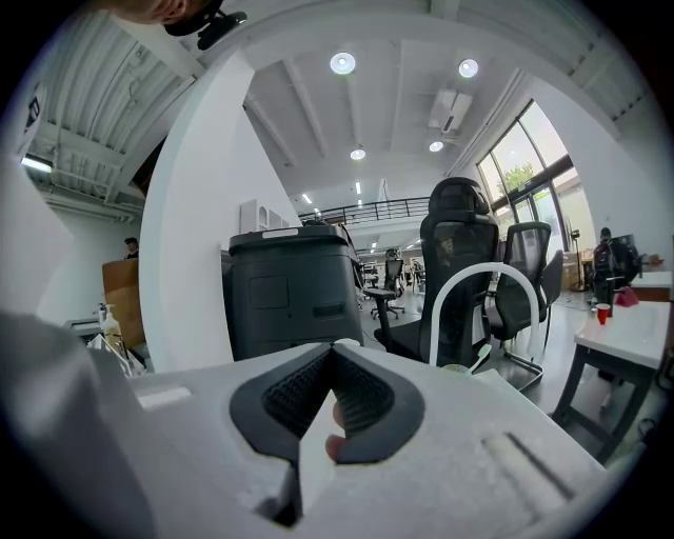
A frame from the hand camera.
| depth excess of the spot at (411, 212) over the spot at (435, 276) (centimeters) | 483.7 |
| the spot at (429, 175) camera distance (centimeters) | 509.6 |
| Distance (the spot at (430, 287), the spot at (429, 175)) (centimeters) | 674.0 |
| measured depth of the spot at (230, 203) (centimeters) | 167.4 |
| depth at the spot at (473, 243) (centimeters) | 49.0 |
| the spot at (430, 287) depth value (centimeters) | 51.5 |
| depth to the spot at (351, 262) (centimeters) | 67.8 |
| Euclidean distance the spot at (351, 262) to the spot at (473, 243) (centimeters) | 49.8 |
